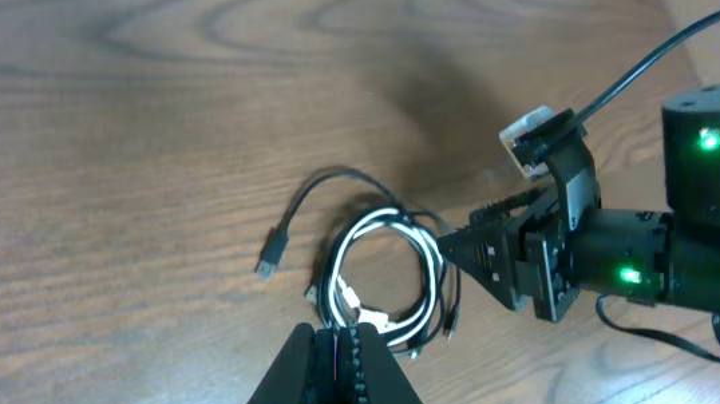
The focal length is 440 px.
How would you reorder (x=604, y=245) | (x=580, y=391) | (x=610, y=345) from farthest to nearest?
1. (x=610, y=345)
2. (x=580, y=391)
3. (x=604, y=245)

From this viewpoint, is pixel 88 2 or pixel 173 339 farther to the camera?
pixel 88 2

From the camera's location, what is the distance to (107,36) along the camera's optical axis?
0.348 m

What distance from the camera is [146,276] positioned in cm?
32.3

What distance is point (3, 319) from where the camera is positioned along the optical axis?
278 millimetres

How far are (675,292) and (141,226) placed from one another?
1.174 ft

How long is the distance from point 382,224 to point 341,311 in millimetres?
88

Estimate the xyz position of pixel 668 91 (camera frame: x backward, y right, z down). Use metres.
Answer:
(-0.707, 0.487, -0.175)

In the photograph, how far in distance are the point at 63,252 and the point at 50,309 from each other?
40 millimetres

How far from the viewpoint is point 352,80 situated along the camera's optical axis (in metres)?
0.447

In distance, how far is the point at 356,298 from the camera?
1.286 feet

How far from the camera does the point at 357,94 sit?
0.446 m

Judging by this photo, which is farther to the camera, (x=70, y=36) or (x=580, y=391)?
(x=580, y=391)

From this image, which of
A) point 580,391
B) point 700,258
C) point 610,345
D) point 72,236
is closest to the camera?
point 700,258

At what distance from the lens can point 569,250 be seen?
29.0 centimetres

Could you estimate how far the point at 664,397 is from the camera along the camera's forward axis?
0.540 metres

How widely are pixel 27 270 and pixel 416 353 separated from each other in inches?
12.57

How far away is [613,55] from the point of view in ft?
2.183

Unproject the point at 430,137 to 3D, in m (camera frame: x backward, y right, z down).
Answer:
(-0.475, 0.075, -0.070)

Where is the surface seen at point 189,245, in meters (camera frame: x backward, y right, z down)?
(-0.341, -0.137, 0.035)

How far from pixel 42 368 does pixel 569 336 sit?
0.497 metres

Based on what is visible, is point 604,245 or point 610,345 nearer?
point 604,245

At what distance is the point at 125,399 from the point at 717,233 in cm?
38.4
